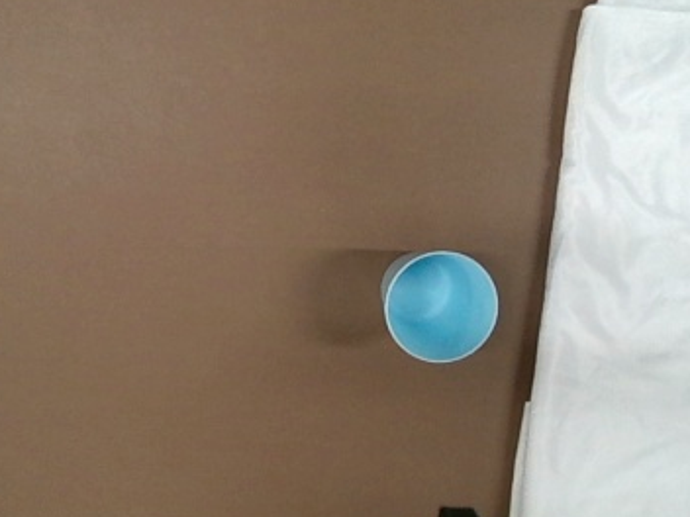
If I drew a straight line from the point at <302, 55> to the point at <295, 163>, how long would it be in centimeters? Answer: 8.1
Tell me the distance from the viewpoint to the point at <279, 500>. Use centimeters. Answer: 61.5
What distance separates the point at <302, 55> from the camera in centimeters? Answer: 57.3
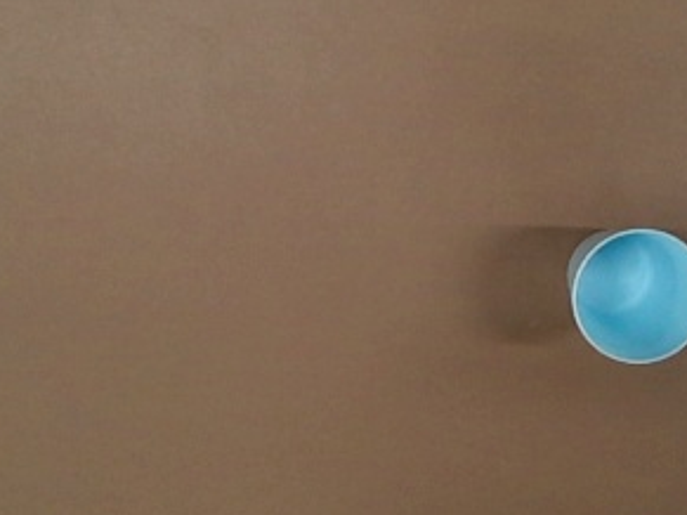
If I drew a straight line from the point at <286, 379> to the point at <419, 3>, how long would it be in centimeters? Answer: 25.7
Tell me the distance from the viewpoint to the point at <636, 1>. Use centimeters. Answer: 55.5
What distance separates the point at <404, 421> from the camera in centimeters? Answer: 60.9
